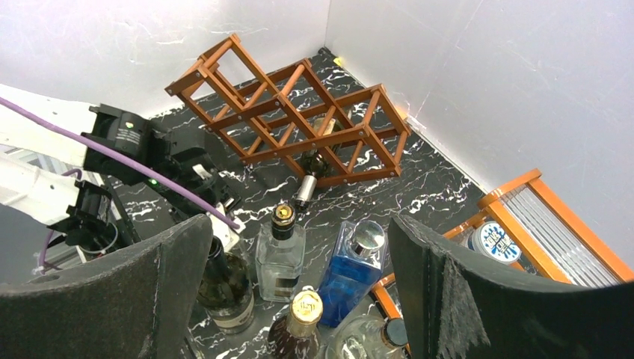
Prompt: Looking down the gripper's axis, how far ahead of the tips is the brown bottle at (294, 333)? (in cm)
Response: 0.6 cm

Prompt: Looking down the gripper's axis, how far ahead of the tips is the gold cap at (306, 306)? (in cm)
Response: 1.6 cm

Prompt: Looking down the gripper's axis, how far ahead of the tips is the dark wine bottle at (225, 291)? (in cm)
Response: 7.3 cm

Prompt: Looking at the image, does the brown bottle at (294, 333) sit to the right of the end effector?
Response: no

Prompt: What lateral correction lines the TCP up with the dark wine bottle at (225, 291)? (in cm)
Response: 10.5 cm left

